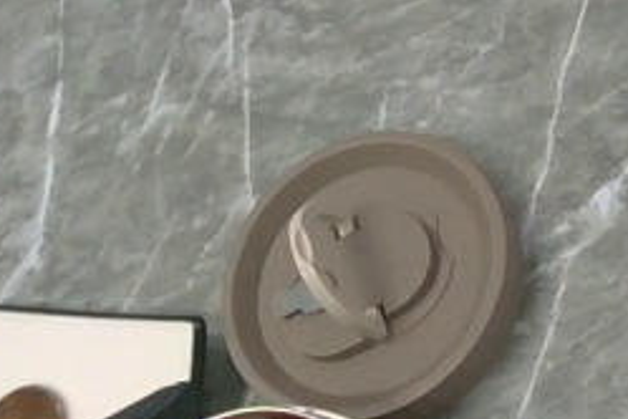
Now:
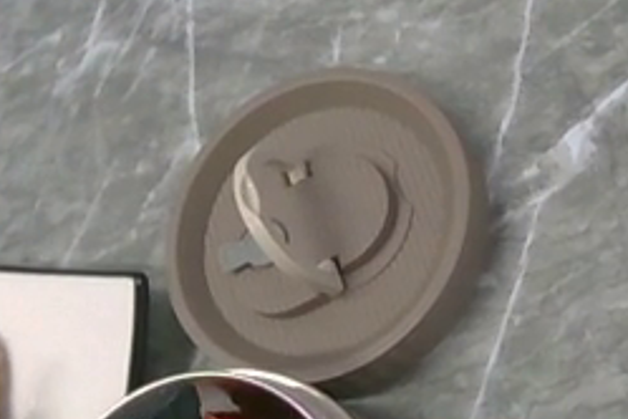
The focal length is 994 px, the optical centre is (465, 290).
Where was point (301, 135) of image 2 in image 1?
[349, 191]
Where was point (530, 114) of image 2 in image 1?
[563, 175]
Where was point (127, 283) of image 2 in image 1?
[185, 327]
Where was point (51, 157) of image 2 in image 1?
[115, 211]
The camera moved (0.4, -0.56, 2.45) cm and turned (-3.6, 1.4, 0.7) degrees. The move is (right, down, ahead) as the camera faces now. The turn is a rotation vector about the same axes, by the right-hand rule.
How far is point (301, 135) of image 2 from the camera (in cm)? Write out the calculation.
Match in image 1: (349, 191)
Lens distortion: small
With the camera's turn undone = (349, 191) rotated by (3.6, -1.4, -0.7) degrees = (322, 129)
Parallax in x = 322 − 301 = 21 px
Pixels from centre = 322 − 465 = -143 px
Depth = (focal length × move right − pixels from centre × move ahead) ÷ parallax = (994 × 0.4 − (-143) × 2.45) ÷ 21 = (397.6 − (-350.35)) ÷ 21 = 747.95 ÷ 21 = 35.6 cm
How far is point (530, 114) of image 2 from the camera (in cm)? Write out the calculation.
Match in image 1: (563, 175)
Lens distortion: small
With the camera's turn undone = (563, 175) rotated by (3.6, -1.4, -0.7) degrees = (538, 110)
Parallax in x = 538 − 530 = 8 px, too small to triangulate
Estimated depth ≈ 34.2 cm
